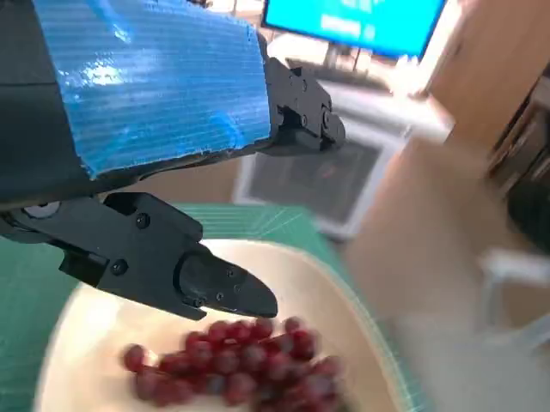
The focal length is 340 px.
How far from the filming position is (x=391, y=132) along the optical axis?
1.22m

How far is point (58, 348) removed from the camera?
195mm

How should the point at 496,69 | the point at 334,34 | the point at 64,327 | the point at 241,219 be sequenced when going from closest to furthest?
the point at 64,327 < the point at 241,219 < the point at 334,34 < the point at 496,69

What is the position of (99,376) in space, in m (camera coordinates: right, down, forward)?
(-0.117, 0.113, 0.224)

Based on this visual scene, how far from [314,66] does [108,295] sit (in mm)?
1232

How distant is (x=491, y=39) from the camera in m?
2.24

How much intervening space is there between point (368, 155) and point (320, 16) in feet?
1.79

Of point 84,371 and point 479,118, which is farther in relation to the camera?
point 479,118

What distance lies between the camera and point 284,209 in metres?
0.52

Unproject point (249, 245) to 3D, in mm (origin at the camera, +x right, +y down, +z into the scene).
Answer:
(-24, 37, 332)

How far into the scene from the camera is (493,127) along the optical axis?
7.997 ft

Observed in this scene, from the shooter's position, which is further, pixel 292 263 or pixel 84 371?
pixel 292 263

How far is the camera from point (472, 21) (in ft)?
7.40

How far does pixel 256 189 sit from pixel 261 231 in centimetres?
108.6

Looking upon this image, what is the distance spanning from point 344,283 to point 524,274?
659mm

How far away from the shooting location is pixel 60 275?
313 millimetres

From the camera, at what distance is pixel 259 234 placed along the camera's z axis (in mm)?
447

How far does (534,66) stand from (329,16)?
6.384 feet

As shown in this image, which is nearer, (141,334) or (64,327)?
(64,327)

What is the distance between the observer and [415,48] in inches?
40.77

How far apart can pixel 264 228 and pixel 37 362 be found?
281 mm

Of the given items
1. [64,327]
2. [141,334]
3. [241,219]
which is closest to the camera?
[64,327]

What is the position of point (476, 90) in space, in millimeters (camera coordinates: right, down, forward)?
(1453, -844, 2393)
